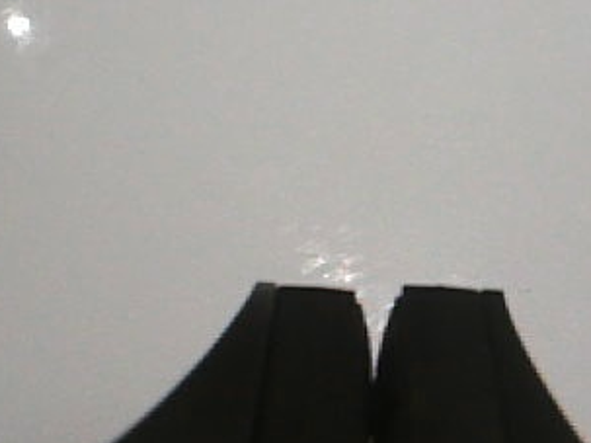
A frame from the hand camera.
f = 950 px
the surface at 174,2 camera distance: 25 inches
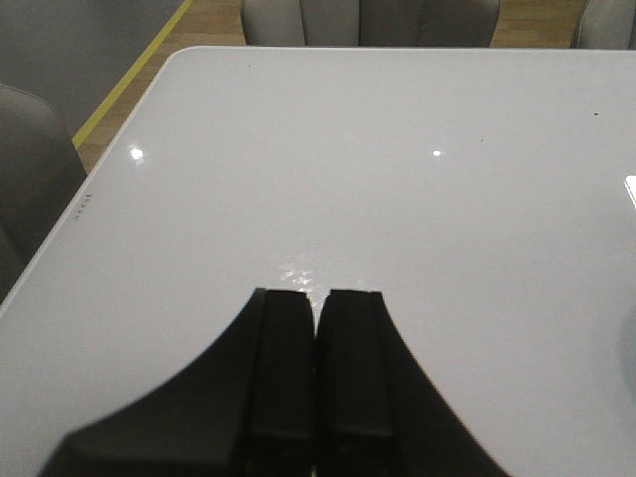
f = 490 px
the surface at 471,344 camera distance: 16 inches
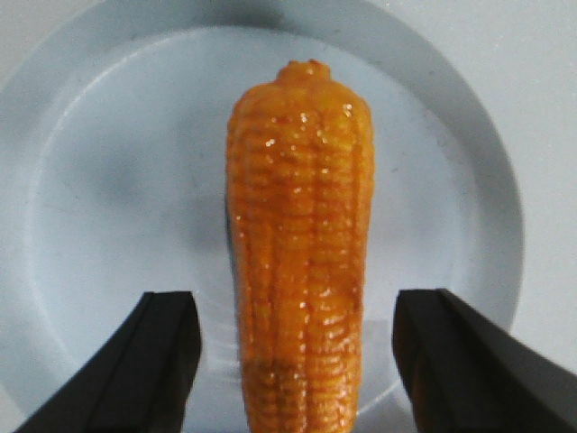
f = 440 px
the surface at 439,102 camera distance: 6 inches
